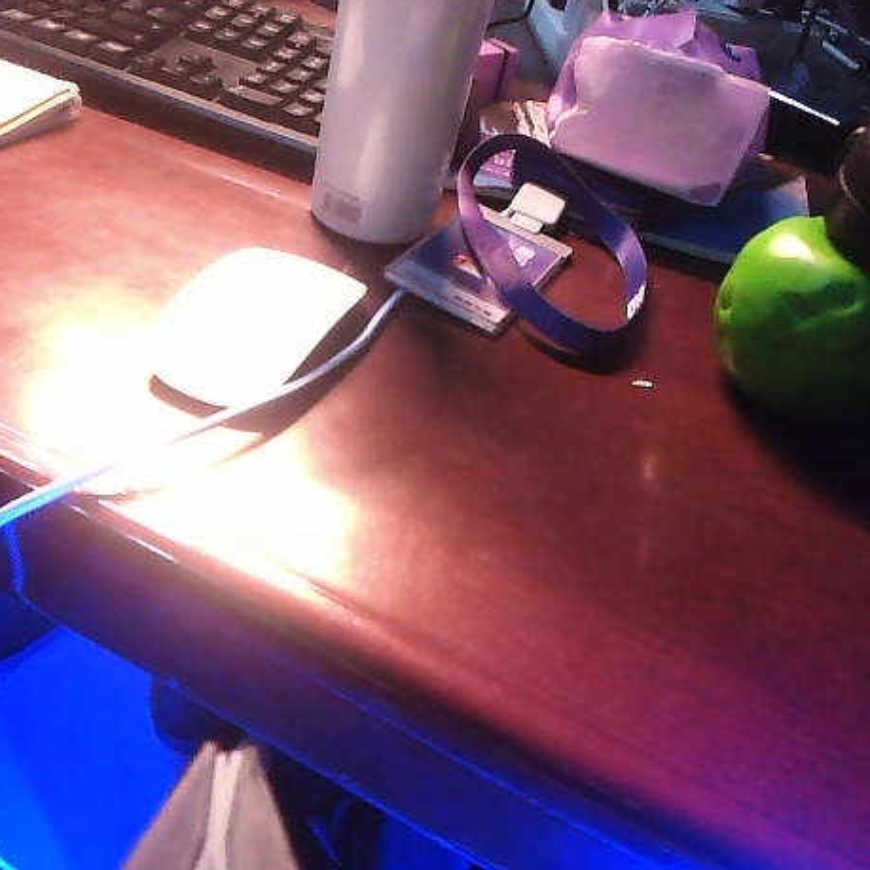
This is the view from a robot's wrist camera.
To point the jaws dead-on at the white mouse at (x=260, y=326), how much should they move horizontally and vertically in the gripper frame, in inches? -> The alignment correction needed for the white mouse at (x=260, y=326) in the end effector's frame is 0.5 inches left and 1.9 inches down.
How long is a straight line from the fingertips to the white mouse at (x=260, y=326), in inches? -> Close to 9.6 inches.
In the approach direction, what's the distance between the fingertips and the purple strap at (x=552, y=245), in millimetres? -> Around 366 millimetres forward.
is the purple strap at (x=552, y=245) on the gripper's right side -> yep
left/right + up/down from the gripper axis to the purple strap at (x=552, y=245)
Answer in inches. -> It's 5.1 inches right and 2.3 inches down in the gripper's frame.
